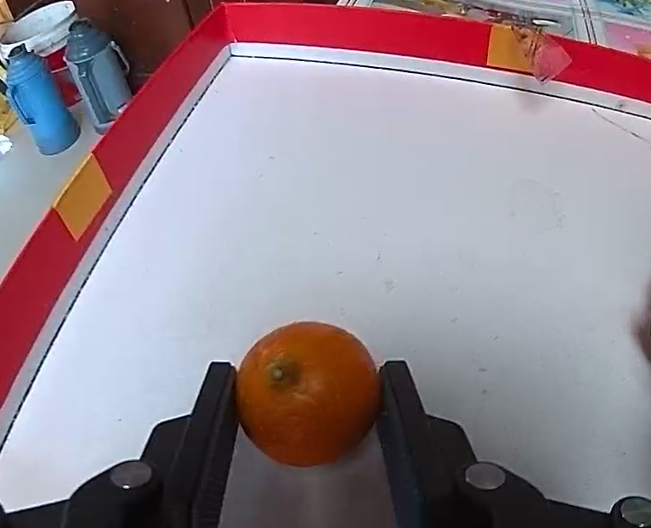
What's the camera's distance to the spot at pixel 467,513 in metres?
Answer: 0.072 m
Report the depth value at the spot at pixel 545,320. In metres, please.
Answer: 0.144 m
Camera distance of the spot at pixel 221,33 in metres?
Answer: 0.225 m
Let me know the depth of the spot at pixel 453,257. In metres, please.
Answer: 0.160 m
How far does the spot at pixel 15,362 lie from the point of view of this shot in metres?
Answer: 0.132 m
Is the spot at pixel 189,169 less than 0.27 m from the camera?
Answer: yes
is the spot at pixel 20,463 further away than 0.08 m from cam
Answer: yes
